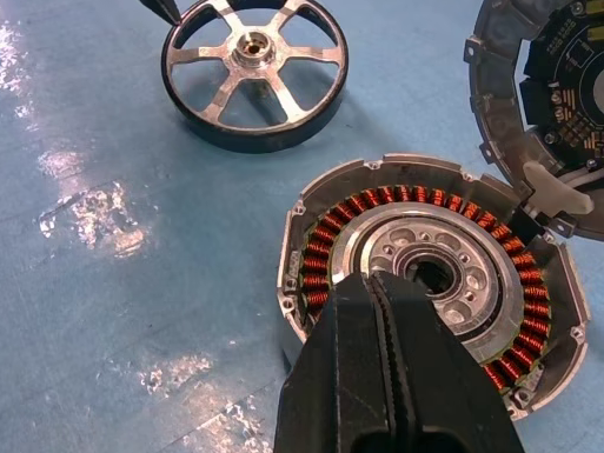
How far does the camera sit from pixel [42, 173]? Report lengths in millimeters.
Maybe 200mm.
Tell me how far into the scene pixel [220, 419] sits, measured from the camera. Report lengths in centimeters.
Roughly 14.3cm from the viewpoint.
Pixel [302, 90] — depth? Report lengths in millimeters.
It's about 248mm away.
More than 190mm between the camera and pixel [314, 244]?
No
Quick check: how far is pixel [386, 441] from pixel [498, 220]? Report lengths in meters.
About 0.129m apart.
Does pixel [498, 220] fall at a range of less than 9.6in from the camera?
Yes
